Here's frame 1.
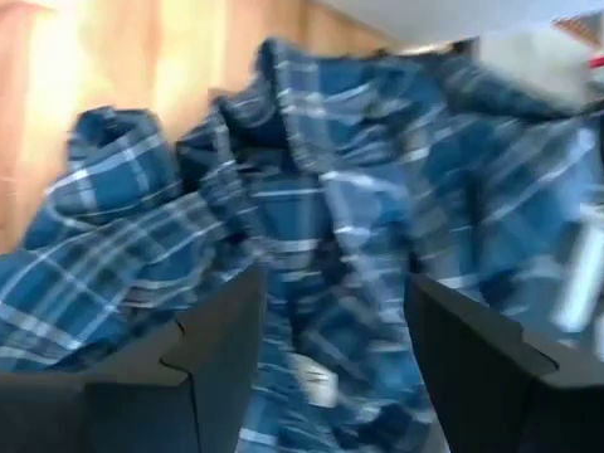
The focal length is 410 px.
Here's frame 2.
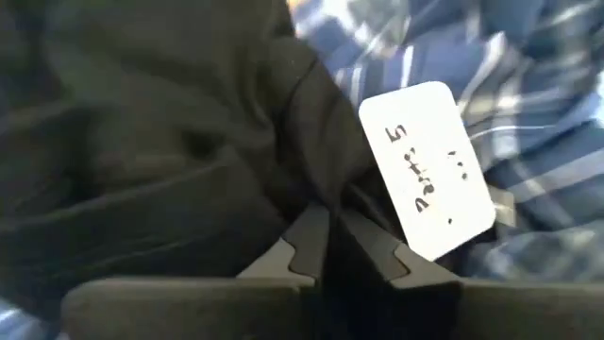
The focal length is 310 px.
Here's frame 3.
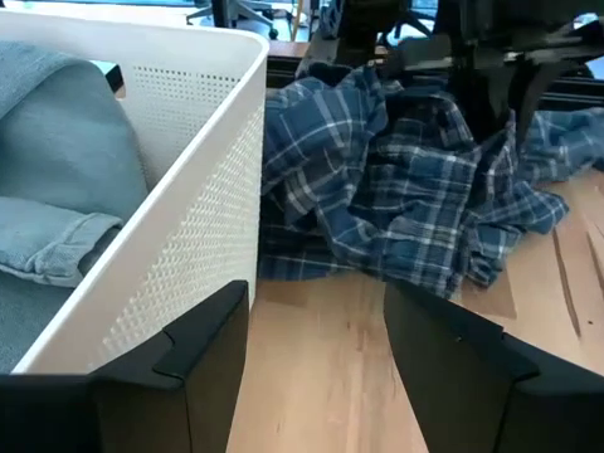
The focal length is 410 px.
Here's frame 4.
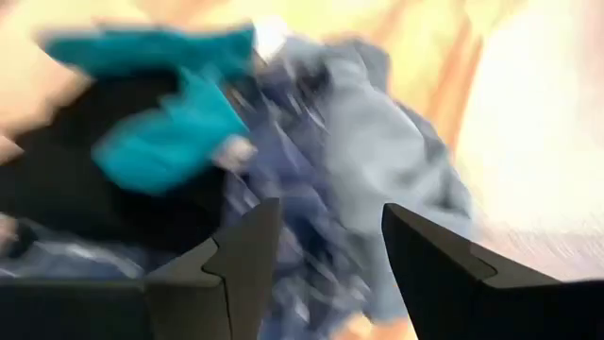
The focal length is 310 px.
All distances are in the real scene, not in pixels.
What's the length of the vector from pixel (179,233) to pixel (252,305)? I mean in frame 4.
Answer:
145 millimetres.
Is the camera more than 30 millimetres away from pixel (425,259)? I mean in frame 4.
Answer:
Yep.
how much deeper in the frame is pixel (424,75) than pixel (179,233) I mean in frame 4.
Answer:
195 millimetres.
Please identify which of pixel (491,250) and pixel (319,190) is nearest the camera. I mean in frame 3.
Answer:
Pixel (319,190).
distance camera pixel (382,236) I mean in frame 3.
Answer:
345 millimetres.
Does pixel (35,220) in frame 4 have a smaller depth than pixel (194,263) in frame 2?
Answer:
Nope.
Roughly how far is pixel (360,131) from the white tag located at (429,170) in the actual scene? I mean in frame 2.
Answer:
28 millimetres.
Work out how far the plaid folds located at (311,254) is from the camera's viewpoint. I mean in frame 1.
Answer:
232 millimetres.
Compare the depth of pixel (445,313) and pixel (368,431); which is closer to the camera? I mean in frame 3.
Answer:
Pixel (445,313).
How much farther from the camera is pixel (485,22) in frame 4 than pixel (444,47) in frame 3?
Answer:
137 millimetres.
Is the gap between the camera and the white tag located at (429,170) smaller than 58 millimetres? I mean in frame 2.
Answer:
Nope.
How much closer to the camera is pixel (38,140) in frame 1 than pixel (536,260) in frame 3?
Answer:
194 millimetres.
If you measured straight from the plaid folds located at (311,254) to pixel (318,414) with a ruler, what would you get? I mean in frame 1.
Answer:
94 millimetres.
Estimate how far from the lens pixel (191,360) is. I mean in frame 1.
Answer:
62 millimetres.
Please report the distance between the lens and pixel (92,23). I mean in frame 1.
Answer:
241 millimetres.
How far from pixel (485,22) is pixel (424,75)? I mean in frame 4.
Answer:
164 millimetres.
